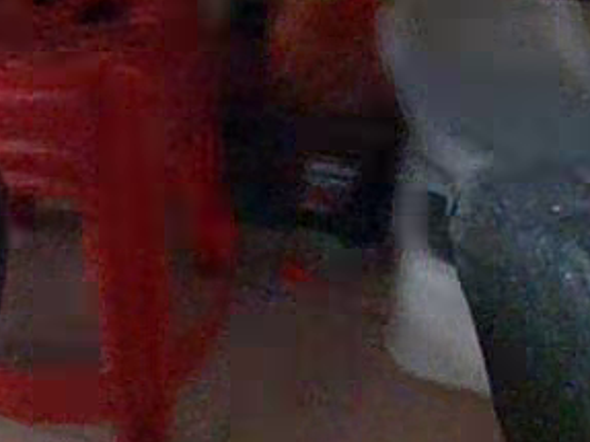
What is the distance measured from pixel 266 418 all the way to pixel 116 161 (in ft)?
1.32

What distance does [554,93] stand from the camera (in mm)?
937

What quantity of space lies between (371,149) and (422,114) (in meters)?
0.14

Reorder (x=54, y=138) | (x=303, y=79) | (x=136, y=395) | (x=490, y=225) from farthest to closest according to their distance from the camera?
(x=303, y=79), (x=136, y=395), (x=54, y=138), (x=490, y=225)

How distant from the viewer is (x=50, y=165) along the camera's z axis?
63.4 cm

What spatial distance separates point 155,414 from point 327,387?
0.713 feet

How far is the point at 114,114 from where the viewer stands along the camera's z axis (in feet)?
2.08

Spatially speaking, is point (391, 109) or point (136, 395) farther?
point (391, 109)

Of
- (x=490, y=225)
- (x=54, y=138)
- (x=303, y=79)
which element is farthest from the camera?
(x=303, y=79)

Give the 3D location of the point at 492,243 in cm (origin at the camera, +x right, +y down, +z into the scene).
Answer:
(2.1, 0.2, 9.4)

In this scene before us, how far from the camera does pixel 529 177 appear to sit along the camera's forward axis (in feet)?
0.32

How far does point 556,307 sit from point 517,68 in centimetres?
91.7

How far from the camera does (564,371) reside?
0.263 ft

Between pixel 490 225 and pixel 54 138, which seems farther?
pixel 54 138

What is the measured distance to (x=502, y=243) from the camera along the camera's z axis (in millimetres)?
91

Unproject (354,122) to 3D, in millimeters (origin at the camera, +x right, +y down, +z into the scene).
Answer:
(69, -117, 997)

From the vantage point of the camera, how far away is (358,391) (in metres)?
0.97

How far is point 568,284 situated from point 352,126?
92.7 cm

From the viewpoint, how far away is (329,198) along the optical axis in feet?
3.54

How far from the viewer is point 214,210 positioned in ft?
3.00

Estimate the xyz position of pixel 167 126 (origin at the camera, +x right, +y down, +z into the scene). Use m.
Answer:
(-0.104, -0.078, 0.673)

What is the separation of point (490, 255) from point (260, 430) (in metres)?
0.86

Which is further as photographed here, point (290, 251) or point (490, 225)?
point (290, 251)
